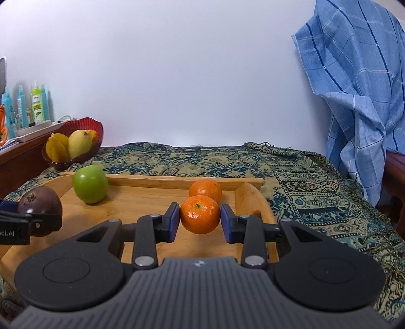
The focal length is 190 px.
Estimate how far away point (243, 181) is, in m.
0.27
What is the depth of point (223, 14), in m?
0.49
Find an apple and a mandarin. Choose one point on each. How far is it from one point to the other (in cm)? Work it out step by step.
Apple: pixel (90, 184), depth ≈ 24.1 cm
Mandarin: pixel (205, 189), depth ≈ 23.3 cm
Gap in the image plane ≈ 16.6 cm
Depth gap = 24.1 - 23.3 = 0.8 cm
Total distance = √(gap in the image plane² + depth gap²) = √(16.6² + 0.8²) = 16.6 cm
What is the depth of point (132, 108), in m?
0.65
